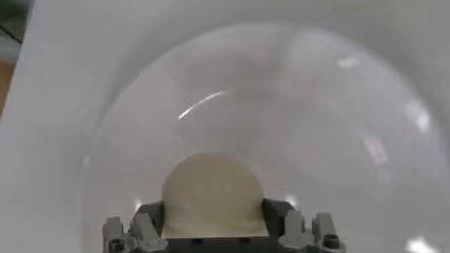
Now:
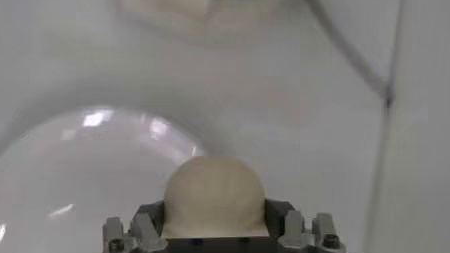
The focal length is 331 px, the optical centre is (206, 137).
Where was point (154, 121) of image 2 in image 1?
[347, 52]
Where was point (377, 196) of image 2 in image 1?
out of view
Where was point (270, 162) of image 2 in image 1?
out of view
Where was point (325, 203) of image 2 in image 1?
out of view
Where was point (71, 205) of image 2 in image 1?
hidden
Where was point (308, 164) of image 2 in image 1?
out of view
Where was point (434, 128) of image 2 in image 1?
out of view
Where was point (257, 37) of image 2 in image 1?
out of view
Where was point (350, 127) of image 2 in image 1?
out of view
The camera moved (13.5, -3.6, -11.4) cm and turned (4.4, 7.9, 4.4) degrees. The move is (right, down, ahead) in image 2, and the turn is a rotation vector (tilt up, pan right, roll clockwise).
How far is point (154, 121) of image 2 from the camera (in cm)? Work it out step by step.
Match in image 1: (347, 52)
Lens distortion: small
Corrected for the turn = (347, 52) rotated by (-4.4, -7.9, -4.4) degrees = (288, 74)
Parallax in x = 288 - 154 = 134 px
Pixels from centre = 288 - 206 = 82 px
Depth = (focal length * move right - pixels from centre * move ahead) / parallax = (331 * 13.5 - 82 * (-11.4)) / 134 = (4468.5 - (-934.8)) / 134 = 5403.3 / 134 = 40.3 cm
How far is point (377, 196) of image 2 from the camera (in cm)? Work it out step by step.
Match in image 1: out of view, so can't triangulate
Depth ~ 46.1 cm
